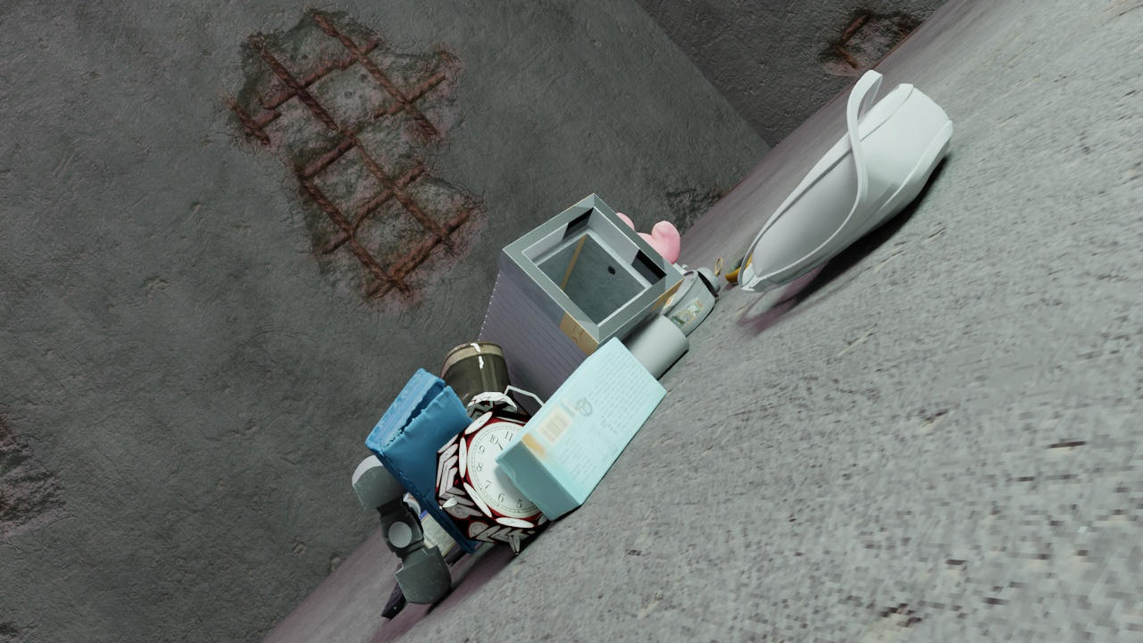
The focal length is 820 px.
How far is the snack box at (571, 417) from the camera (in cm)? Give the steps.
Edges: (642, 364), (525, 498)
Actual size ≈ 16.0 cm
Apparent size = √((642 - 525)² + (498 - 364)²) = 178 px
Distance = focal length · actual size / apparent size = 820 · 16.0 / 178 = 73.7 cm
